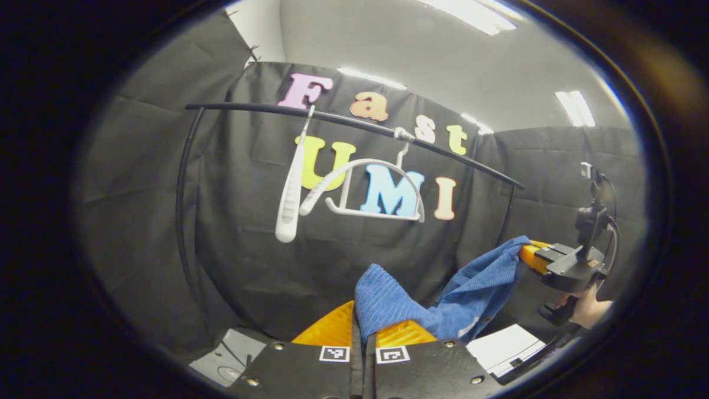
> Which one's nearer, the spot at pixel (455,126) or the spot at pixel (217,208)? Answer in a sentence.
The spot at pixel (217,208) is nearer the lens.
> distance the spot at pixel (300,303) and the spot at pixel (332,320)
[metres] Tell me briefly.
Just about 1.044 m.
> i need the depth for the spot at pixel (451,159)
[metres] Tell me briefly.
About 1.022 m.
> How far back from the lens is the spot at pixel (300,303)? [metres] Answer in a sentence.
The camera is 0.899 m from the spot at pixel (300,303).
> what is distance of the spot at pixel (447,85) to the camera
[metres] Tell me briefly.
Looks like 1.712 m.
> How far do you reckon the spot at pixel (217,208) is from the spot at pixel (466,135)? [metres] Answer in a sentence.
I'd say 1.597 m.
